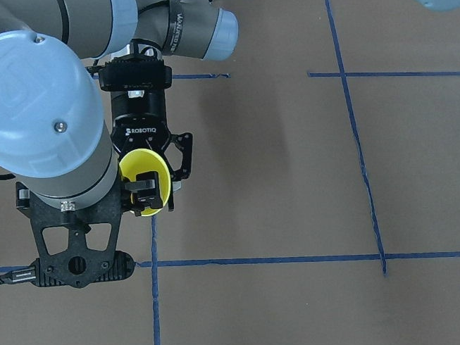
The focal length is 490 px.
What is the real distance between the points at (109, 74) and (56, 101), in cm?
33.1
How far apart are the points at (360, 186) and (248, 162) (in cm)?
21.6
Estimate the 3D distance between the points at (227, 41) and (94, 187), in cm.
44.7
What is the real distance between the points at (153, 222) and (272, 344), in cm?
28.9
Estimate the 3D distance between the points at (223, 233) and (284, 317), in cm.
17.8
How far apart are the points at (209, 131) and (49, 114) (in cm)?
70.5
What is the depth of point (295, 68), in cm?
102.0
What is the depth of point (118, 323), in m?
0.790
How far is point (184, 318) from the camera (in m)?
0.800
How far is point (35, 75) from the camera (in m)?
0.267
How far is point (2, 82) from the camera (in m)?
0.265
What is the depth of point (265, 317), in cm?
80.7
